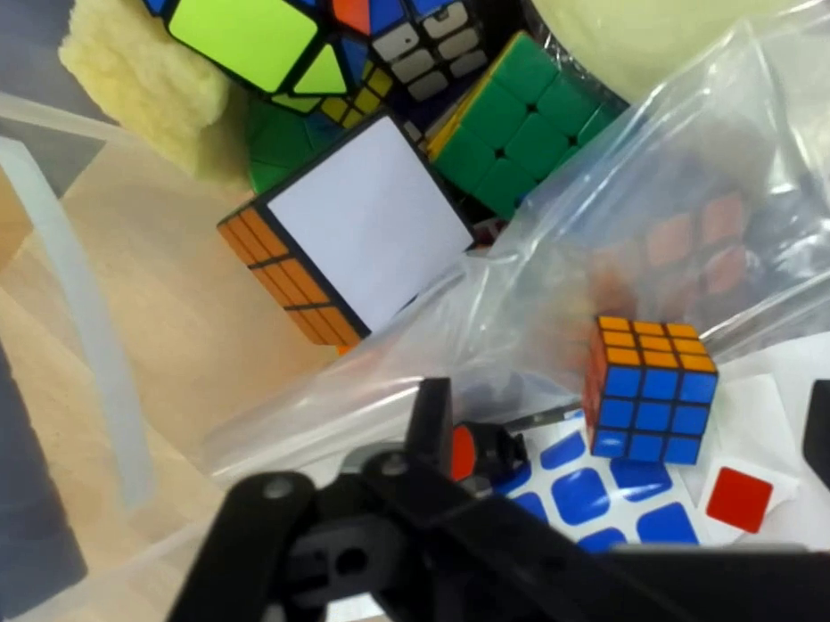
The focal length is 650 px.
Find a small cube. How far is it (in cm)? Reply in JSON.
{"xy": [650, 377], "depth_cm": 17.0}
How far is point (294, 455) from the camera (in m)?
0.188
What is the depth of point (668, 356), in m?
0.176
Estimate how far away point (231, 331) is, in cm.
23.2
